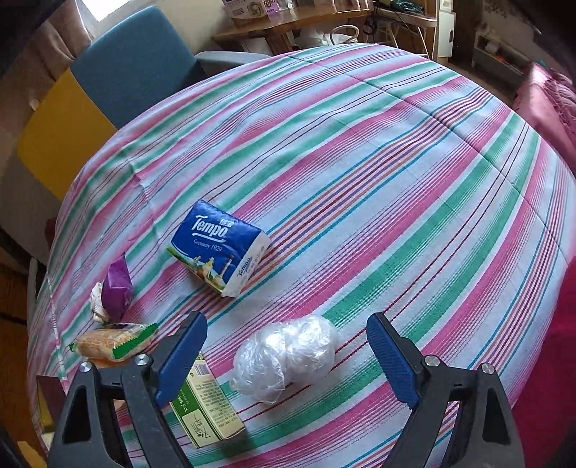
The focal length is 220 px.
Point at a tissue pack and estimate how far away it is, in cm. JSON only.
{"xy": [220, 247], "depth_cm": 15.1}
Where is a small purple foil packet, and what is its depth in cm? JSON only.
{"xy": [117, 288], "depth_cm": 16.1}
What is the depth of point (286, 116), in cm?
22.6
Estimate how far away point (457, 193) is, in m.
0.144
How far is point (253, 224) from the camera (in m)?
0.183
